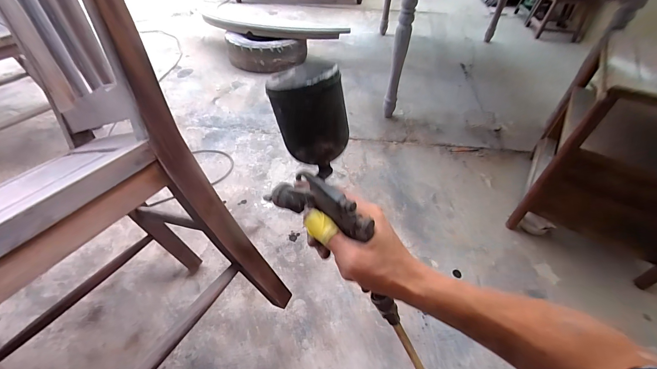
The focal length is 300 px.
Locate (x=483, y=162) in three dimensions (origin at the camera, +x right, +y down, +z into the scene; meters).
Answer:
(0.757, -0.106, 1.443)

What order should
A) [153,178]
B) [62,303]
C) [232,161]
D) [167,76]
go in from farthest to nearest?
[167,76]
[232,161]
[62,303]
[153,178]

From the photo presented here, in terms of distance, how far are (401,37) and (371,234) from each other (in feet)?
4.178

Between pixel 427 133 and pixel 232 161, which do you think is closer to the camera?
pixel 232 161

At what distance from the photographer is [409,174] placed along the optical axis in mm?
1321

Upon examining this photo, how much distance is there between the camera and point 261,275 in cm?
62.3

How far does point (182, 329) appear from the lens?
489mm

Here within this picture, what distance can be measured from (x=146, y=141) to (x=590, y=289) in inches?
54.72

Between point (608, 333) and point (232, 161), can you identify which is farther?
point (232, 161)

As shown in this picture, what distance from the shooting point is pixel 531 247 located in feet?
3.518

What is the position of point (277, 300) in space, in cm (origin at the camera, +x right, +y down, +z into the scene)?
(-11.2, 25.7, 65.8)

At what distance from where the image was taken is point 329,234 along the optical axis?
0.289 meters

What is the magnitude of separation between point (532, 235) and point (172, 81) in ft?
6.557

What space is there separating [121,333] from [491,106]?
210.6cm

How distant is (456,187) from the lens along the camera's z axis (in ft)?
4.209

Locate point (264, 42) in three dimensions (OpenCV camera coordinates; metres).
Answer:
(-0.397, -0.880, 1.830)

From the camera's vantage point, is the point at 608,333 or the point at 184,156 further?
the point at 184,156

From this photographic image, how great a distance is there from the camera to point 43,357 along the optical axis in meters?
0.755

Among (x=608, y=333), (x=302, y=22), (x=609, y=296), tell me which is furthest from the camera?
(x=302, y=22)

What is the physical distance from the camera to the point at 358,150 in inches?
55.86

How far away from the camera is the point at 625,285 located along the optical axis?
96.1 cm

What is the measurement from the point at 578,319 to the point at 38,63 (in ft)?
3.237

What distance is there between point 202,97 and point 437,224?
139.9 cm
